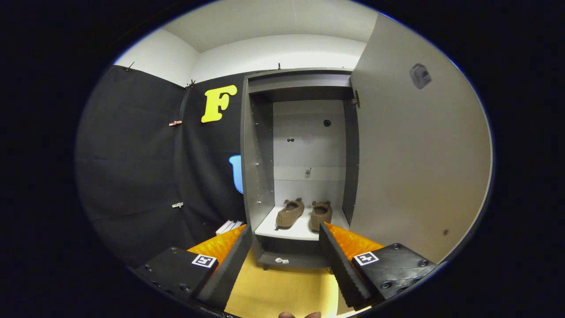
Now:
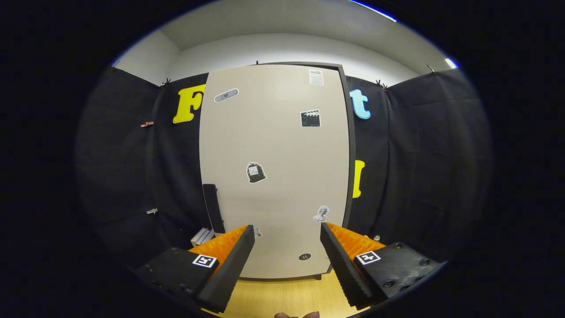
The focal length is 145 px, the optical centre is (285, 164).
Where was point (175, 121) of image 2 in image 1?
[203, 120]
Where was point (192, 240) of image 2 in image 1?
[217, 232]
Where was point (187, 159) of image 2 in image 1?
[216, 155]
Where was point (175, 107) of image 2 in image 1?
[202, 107]
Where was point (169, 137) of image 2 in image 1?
[197, 135]
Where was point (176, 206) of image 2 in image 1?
[202, 200]
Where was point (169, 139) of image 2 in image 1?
[197, 137]
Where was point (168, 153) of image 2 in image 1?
[197, 150]
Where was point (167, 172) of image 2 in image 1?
[196, 168]
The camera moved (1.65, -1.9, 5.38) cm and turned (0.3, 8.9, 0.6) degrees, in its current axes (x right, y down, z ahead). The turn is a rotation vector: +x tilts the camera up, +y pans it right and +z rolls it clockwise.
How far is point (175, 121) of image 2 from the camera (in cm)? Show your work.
In image 1: (203, 120)
Lens distortion: too large to triangulate
Depth ≈ 72.5 cm
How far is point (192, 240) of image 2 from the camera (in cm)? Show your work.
In image 1: (217, 232)
Lens distortion: too large to triangulate
Depth ≈ 45.8 cm
